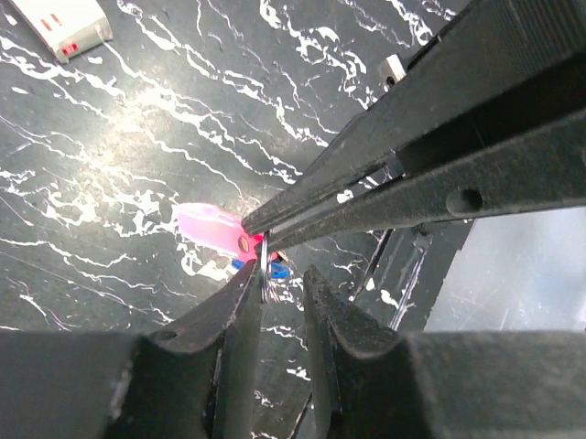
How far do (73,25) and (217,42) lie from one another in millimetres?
134

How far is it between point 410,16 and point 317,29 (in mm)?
149

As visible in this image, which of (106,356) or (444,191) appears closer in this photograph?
(106,356)

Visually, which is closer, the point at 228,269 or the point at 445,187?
the point at 445,187

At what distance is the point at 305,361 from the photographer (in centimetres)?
43.3

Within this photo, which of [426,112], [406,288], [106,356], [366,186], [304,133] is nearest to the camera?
[106,356]

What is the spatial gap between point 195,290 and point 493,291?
1.528ft

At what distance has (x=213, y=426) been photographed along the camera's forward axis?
0.227ft

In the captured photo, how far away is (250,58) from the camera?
0.391m

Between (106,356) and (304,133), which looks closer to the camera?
(106,356)

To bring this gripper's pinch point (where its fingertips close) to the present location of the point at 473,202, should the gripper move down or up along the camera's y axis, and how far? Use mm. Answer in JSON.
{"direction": "up", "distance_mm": 24}

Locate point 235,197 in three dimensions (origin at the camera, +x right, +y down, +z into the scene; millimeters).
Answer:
(-55, -27, 391)

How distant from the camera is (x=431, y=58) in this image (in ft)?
0.311

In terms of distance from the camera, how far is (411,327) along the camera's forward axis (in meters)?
0.496

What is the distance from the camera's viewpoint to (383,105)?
10.7 centimetres

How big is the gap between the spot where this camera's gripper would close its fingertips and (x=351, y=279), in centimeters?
32.1

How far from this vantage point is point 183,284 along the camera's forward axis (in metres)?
0.372

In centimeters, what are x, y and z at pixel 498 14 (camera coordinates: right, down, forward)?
(4.8, -4.7, 8.1)

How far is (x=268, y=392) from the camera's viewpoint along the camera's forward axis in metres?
0.416

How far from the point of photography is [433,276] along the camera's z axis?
1.671 feet

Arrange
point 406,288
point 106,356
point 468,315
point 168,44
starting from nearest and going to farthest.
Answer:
point 106,356, point 168,44, point 406,288, point 468,315

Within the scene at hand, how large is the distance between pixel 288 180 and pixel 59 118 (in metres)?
0.233

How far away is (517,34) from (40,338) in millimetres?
103

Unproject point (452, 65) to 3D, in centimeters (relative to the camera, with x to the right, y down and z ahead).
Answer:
(4.3, -4.1, 9.2)

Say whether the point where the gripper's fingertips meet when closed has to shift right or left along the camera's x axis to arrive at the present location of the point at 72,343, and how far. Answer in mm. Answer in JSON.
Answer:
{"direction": "left", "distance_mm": 18}

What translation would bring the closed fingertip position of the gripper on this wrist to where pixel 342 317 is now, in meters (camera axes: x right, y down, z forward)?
(0.015, 0.004, -0.063)
